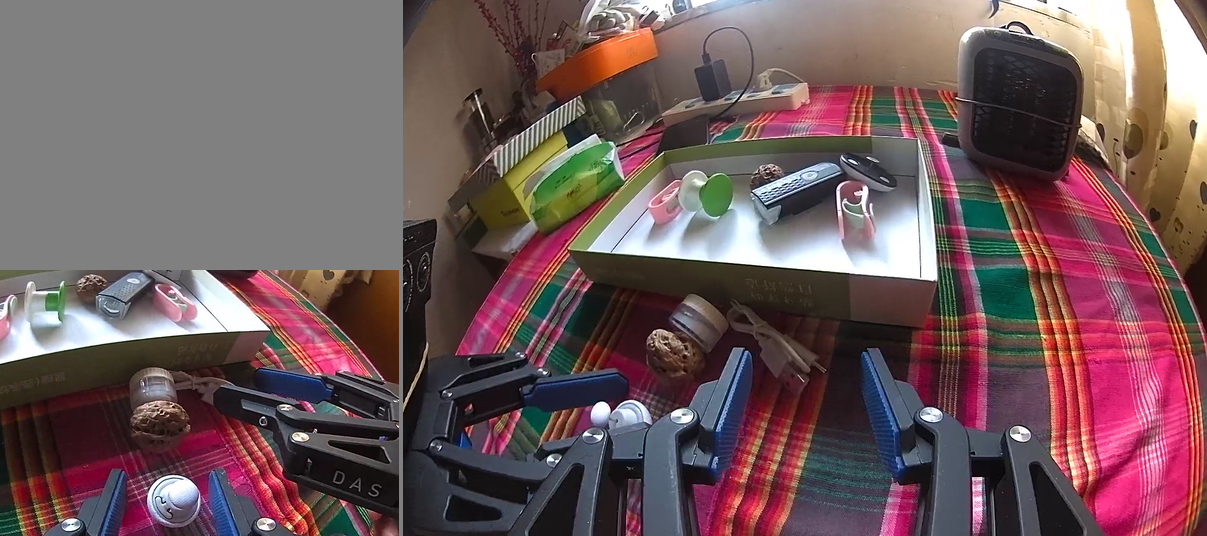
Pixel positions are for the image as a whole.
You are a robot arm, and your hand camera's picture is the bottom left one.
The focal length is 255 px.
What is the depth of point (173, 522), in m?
0.114
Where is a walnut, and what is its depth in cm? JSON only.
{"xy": [160, 426], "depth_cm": 12.6}
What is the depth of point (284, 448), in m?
0.095
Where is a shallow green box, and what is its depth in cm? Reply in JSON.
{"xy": [84, 382], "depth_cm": 14.7}
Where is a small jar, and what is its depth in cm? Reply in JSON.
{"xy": [152, 388], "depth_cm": 13.9}
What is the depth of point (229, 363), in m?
0.204
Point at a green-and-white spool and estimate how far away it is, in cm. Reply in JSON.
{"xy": [45, 306], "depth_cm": 17.1}
